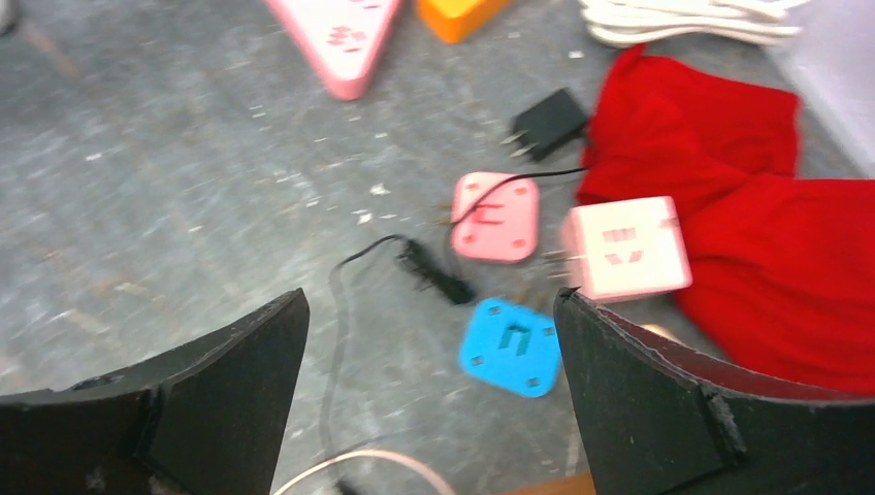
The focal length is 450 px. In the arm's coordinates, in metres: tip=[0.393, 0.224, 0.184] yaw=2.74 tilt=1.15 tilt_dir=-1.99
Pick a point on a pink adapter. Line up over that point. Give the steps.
Pink adapter: at (624, 257)
Spot straight below the gripper: (424, 335)
Offset right in the picture ≈ 0.121 m
Offset up in the picture ≈ 0.043 m
Picture right, in the arm's axes = (cos(yaw), sin(yaw)) = (cos(2.74), sin(2.74)) = (-0.920, 0.391)
Picture up, in the arm's axes = (-sin(yaw), cos(yaw)) = (-0.391, -0.920)
Move = offset right × picture right + offset up × picture up = 0.121 × (-0.920, 0.391) + 0.043 × (-0.391, -0.920) = (-0.128, 0.008) m
New position = tip + move = (0.393, 0.224) + (-0.128, 0.008) = (0.265, 0.232) m
Distance to move = √((-0.128)² + 0.008²) = 0.128 m
Lined up before the move (within 0.02 m)? 0.128 ≥ 0.02, so no
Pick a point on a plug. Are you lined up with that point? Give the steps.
Plug: at (548, 126)
Spot straight below the gripper: (424, 335)
Offset right in the picture ≈ 0.090 m
Offset up in the picture ≈ 0.150 m
Picture right, in the arm's axes = (cos(yaw), sin(yaw)) = (cos(2.74), sin(2.74)) = (-0.920, 0.391)
Picture up, in the arm's axes = (-sin(yaw), cos(yaw)) = (-0.391, -0.920)
Move = offset right × picture right + offset up × picture up = 0.090 × (-0.920, 0.391) + 0.150 × (-0.391, -0.920) = (-0.141, -0.103) m
New position = tip + move = (0.393, 0.224) + (-0.141, -0.103) = (0.252, 0.121) m
Distance to move = √((-0.141)² + (-0.103)²) = 0.175 m
Lined up (within 0.02 m)? 0.175 ≥ 0.02, so no
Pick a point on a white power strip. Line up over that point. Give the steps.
White power strip: at (627, 23)
Spot straight below the gripper: (424, 335)
Offset right in the picture ≈ 0.152 m
Offset up in the picture ≈ 0.230 m
Picture right, in the arm's axes = (cos(yaw), sin(yaw)) = (cos(2.74), sin(2.74)) = (-0.920, 0.391)
Picture up, in the arm's axes = (-sin(yaw), cos(yaw)) = (-0.391, -0.920)
Move = offset right × picture right + offset up × picture up = 0.152 × (-0.920, 0.391) + 0.230 × (-0.391, -0.920) = (-0.230, -0.152) m
New position = tip + move = (0.393, 0.224) + (-0.230, -0.152) = (0.163, 0.072) m
Distance to move = √((-0.230)² + (-0.152)²) = 0.276 m
Lined up before the move (within 0.02 m)? 0.276 ≥ 0.02, so no
